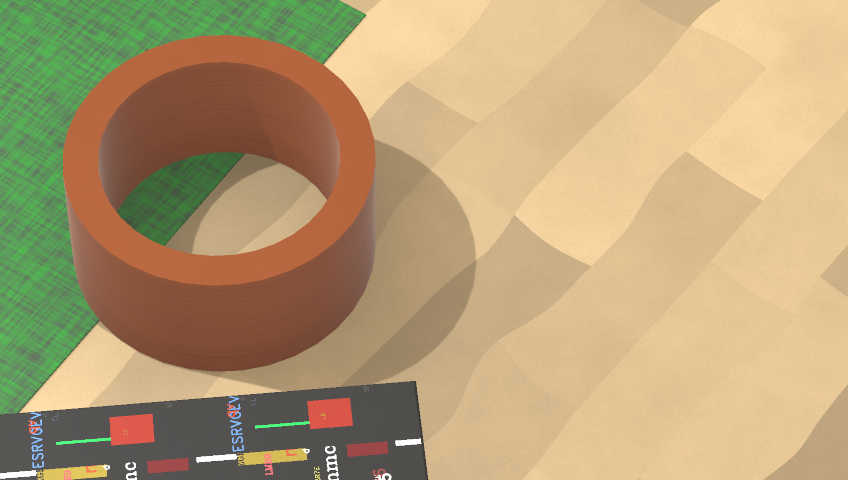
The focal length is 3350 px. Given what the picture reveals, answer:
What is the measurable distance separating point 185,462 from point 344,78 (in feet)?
0.67

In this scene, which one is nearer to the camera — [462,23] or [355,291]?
[355,291]

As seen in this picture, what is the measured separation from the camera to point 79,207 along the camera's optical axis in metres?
1.04

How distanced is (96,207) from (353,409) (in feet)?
0.38

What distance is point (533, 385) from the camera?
3.485ft

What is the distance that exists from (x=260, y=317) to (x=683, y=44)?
0.20m

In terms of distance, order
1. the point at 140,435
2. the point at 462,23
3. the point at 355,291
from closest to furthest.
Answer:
the point at 140,435 → the point at 355,291 → the point at 462,23

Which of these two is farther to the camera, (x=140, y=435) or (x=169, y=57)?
(x=169, y=57)

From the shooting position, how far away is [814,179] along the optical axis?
3.645 feet

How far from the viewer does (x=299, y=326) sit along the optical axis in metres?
1.05

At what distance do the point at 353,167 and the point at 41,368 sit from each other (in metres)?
0.12

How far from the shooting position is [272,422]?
98.3 centimetres

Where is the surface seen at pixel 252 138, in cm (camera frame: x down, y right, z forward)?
(-3.3, -5.7, 110.5)

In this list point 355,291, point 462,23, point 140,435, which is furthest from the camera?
point 462,23

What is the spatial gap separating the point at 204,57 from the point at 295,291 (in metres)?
0.09

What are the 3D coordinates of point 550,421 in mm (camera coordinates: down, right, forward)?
(57, 40, 1054)

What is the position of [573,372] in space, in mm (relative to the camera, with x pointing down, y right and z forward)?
(42, 48, 1065)

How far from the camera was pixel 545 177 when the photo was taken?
1110 mm

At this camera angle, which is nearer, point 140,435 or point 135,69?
point 140,435

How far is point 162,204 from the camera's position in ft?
3.61

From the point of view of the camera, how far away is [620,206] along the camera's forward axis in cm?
110.3

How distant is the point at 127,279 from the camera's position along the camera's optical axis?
103.5 cm

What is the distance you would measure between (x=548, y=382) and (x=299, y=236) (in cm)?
9.5
